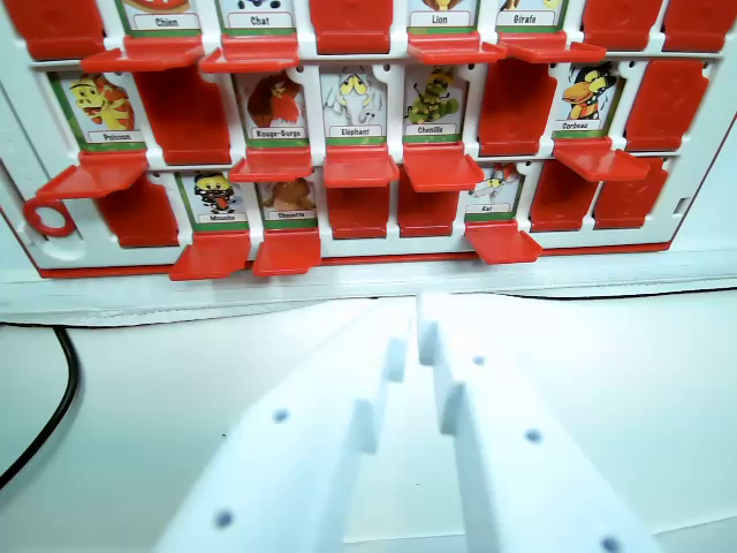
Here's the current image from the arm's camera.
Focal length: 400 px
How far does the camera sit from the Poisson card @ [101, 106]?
14.9 centimetres
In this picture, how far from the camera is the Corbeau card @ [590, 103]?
16.7 centimetres
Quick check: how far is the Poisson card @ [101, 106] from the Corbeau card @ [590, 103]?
19.2 centimetres
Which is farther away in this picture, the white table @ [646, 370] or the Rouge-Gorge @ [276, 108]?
the white table
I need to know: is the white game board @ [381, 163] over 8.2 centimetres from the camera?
yes
